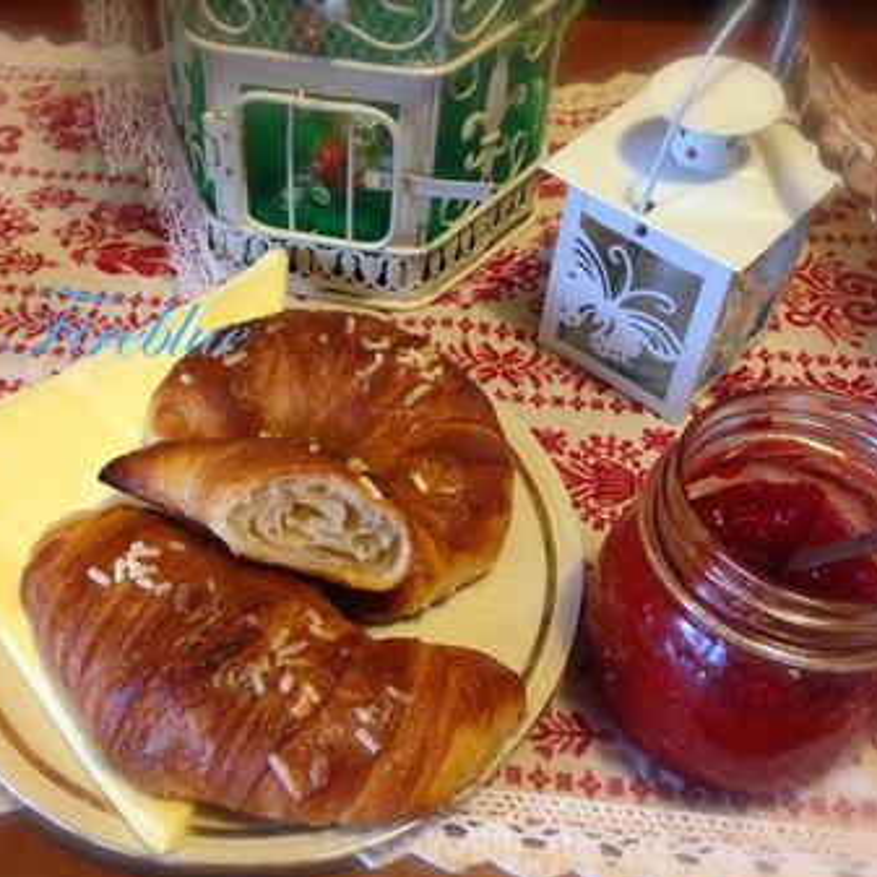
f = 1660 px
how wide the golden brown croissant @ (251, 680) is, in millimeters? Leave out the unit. 66
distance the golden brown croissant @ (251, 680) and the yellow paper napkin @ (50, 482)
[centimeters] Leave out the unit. 11.5
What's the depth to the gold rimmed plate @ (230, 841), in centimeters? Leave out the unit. 46.1
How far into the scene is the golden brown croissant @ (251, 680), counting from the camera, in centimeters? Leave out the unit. 46.0
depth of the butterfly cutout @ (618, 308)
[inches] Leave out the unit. 22.9
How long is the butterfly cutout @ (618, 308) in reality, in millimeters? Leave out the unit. 53
